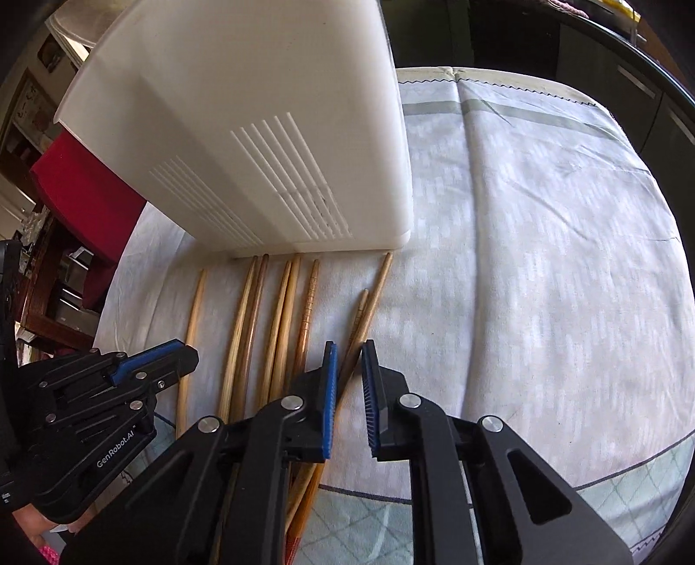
[request] Roughly how far is the clothed table at (543, 226) from the white utensil holder at (269, 131) in the actual scene? Reply in plain English.
[reply] I get 153 millimeters.
[request] For this photo, is the surface at (524, 345) or the white utensil holder at (269, 131) closer to the camera? Reply in plain English.
[reply] The white utensil holder at (269, 131) is nearer.
[request] What's the z-distance of the surface at (359, 185) from the camera? Reply in plain English.
[reply] Looks like 98 millimeters.
[request] how far away is the surface at (300, 390) from the surface at (482, 187)
Reply in plain English.
[reply] About 155 millimeters, straight-line.
[request] For this image, determine the depth of the surface at (482, 187). Reply in plain English.
[reply] 147 millimeters or so.
[request] What distance separates the clothed table at (543, 226) from the camera? Reply in plain English.
[reply] 125 millimeters, roughly.
[request] Work out how much farther the surface at (418, 366) lies from the camera than the surface at (300, 390) does. Reply in plain English.
[reply] The gap is 38 millimeters.
[request] Straight-line distance, the surface at (558, 290) to the surface at (418, 366)? Reply in plain English.
[reply] They're about 89 millimeters apart.
